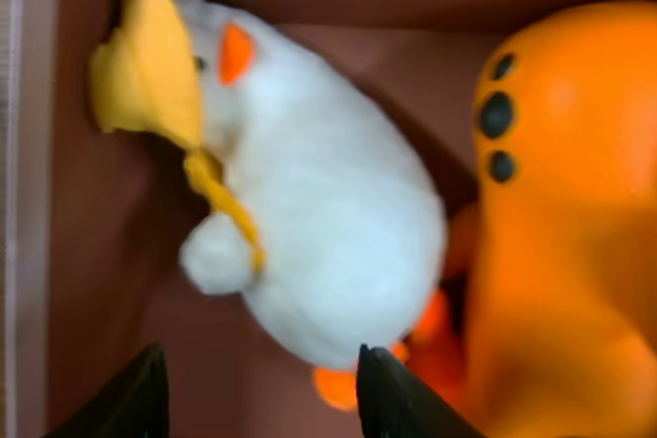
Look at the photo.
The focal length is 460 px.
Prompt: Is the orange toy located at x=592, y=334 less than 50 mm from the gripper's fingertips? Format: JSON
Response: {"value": false}

